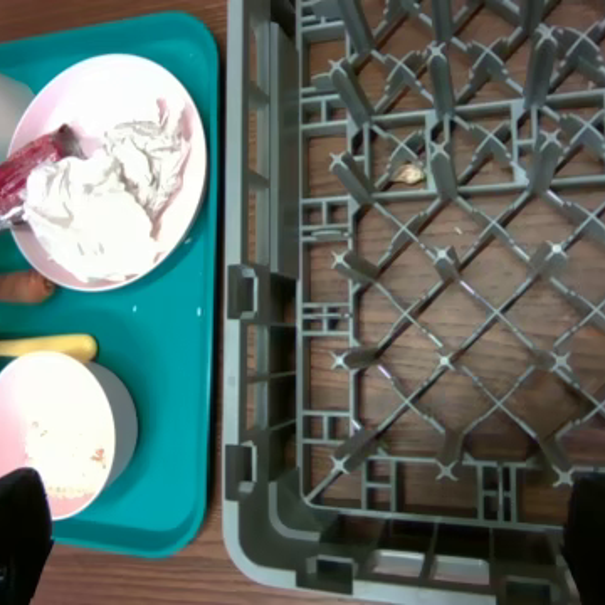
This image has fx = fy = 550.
1. Want the round pale plate at (111, 91) farther from the image centre? Push it from which side, left or right?
right
2. Would the horizontal pixel coordinate of the centre be larger than that of the round pale plate at (111, 91)?
yes
